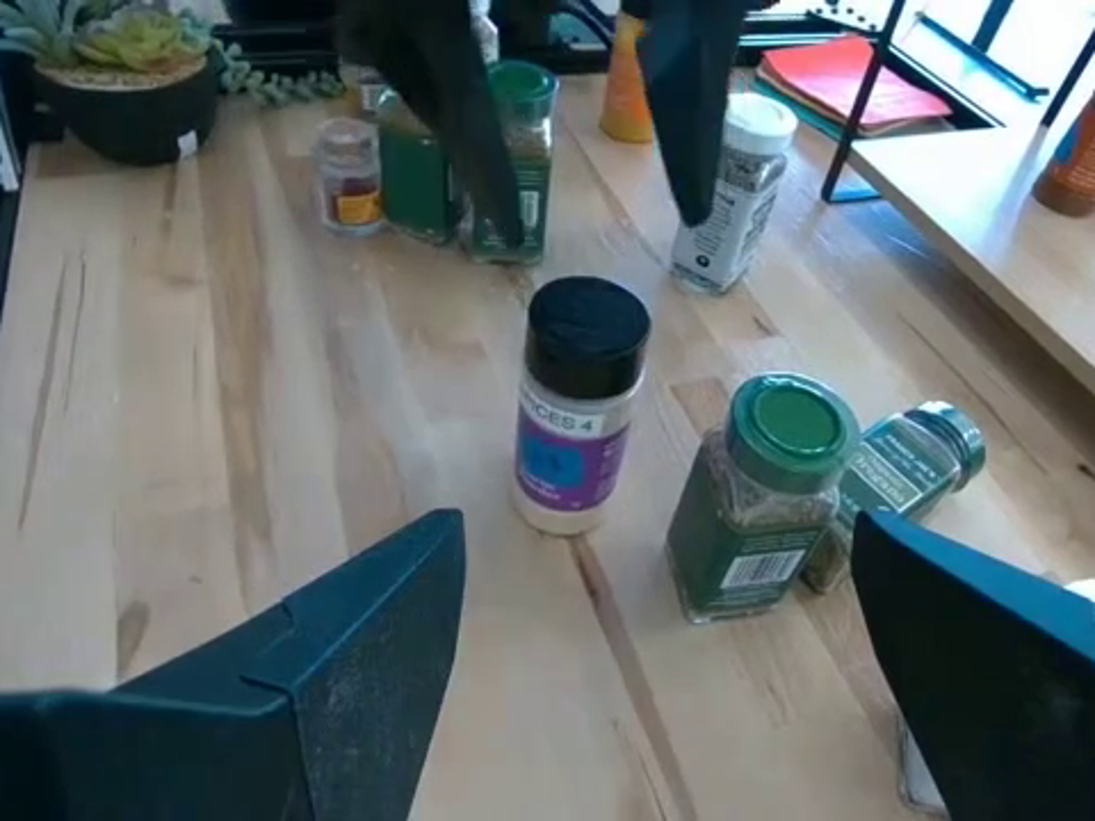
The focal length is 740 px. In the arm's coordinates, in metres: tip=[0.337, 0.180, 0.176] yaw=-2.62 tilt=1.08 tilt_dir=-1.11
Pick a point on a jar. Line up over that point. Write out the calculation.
Jar: at (585, 400)
Going straight down, the gripper lands: below the picture
Error right in the picture ≈ -0.003 m
Error up in the picture ≈ 0.117 m
Picture right, in the arm's axes = (cos(yaw), sin(yaw)) = (cos(-2.62), sin(-2.62)) = (-0.867, -0.498)
Picture up, in the arm's axes = (-sin(yaw), cos(yaw)) = (0.498, -0.867)
Move = error right × picture right + error up × picture up = -0.003 × (-0.867, -0.498) + 0.117 × (0.498, -0.867) = (0.061, -0.100) m
Target = tip + move = (0.337, 0.180) + (0.061, -0.100) = (0.398, 0.080) m
Distance to move = √(0.061² + (-0.100)²) = 0.117 m
Lined up already (within 0.02 m)? 0.117 ≥ 0.02, so no
